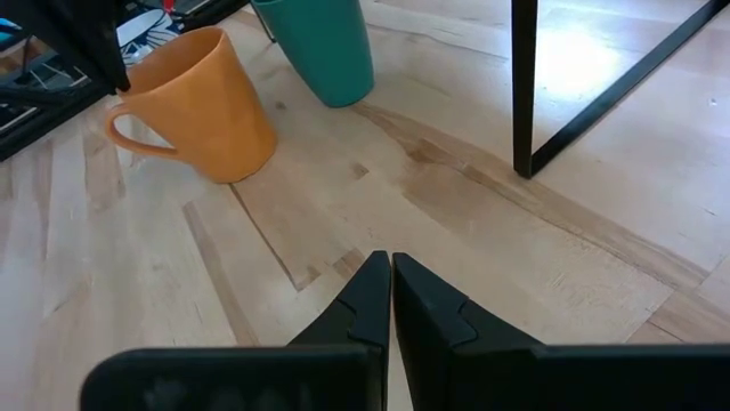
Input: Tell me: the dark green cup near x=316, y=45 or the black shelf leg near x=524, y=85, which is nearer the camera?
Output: The black shelf leg.
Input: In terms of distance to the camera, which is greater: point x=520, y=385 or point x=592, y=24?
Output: Point x=592, y=24.
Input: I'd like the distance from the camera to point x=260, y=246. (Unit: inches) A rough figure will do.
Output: 10 inches.
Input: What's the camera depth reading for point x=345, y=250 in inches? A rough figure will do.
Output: 9 inches.
